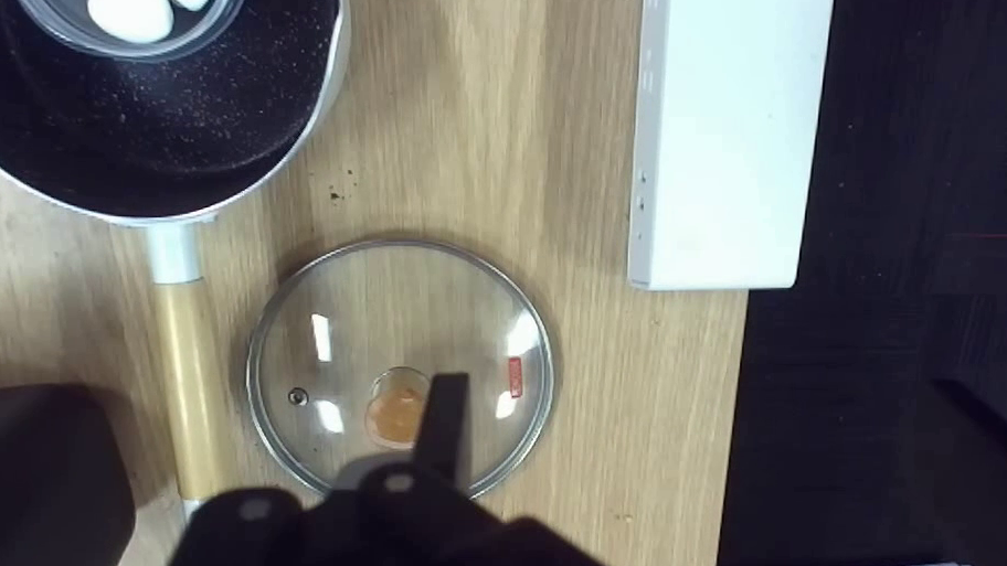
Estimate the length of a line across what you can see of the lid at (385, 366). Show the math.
Real size ≈ 17.0 cm
Edge pixels: (247, 364), (553, 370)
Size in the image = √((553 − 247)² + (370 − 364)²) = 306 px
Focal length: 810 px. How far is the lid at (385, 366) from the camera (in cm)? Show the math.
Distance = focal length × real size / size in the image = 810 × 17.0 / 306 = 45.0 cm
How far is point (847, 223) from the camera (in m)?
1.354
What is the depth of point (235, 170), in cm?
39.5
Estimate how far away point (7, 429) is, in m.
0.381
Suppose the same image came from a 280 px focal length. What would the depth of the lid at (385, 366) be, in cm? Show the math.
Distance = focal length × real size / size in the image = 280 × 17.0 / 306 = 15.6 cm
